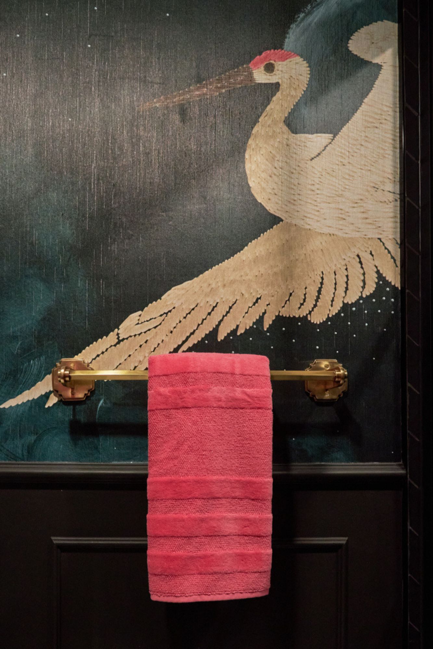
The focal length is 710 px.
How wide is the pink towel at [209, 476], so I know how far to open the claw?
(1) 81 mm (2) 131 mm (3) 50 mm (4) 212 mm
(4) 212 mm

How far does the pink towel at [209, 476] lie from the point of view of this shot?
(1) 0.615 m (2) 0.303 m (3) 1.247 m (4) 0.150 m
(3) 1.247 m

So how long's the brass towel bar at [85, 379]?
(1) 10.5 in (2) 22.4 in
(2) 22.4 in

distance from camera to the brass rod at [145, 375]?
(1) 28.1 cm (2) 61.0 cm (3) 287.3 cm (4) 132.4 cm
(4) 132.4 cm

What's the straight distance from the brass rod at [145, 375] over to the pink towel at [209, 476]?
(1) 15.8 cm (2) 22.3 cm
(2) 22.3 cm

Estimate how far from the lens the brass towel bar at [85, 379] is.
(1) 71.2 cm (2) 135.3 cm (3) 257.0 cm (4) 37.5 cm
(2) 135.3 cm

